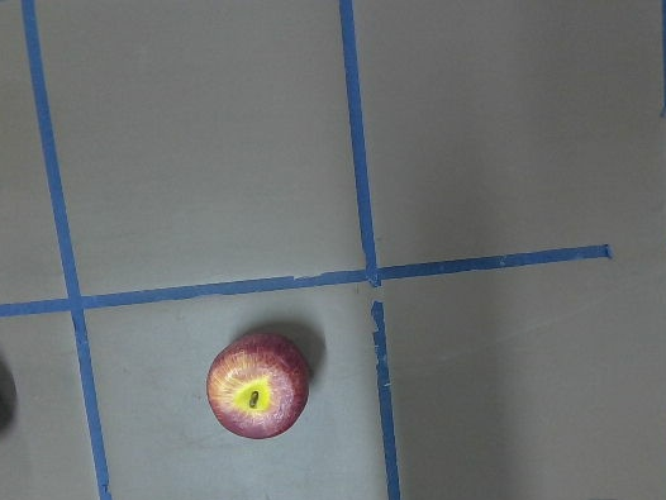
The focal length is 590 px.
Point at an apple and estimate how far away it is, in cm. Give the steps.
Location: (257, 385)
Opposite edges: (257, 333), (257, 438)
Size in pixels = 438 - 333 = 105 px
Real size ≈ 7.6 cm
Depth = focal length · real size / size in pixels = 590 · 7.6 / 105 = 42.7 cm
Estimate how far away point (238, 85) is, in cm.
45.2
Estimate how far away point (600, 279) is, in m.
0.472
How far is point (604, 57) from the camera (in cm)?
45.1
